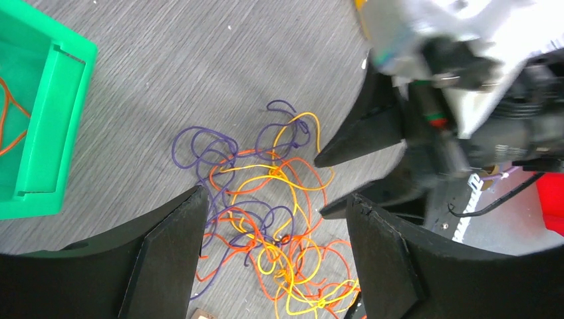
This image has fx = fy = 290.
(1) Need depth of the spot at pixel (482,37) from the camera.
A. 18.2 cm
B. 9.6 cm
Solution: B. 9.6 cm
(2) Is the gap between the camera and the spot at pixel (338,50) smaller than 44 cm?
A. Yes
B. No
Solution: A. Yes
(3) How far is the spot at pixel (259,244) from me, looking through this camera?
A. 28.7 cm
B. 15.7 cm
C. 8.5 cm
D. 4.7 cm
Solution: A. 28.7 cm
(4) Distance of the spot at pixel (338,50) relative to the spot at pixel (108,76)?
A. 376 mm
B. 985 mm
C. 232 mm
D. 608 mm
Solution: C. 232 mm
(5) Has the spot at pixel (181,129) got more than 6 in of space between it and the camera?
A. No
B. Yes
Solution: B. Yes
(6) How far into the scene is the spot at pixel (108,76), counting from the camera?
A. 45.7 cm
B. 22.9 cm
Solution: B. 22.9 cm
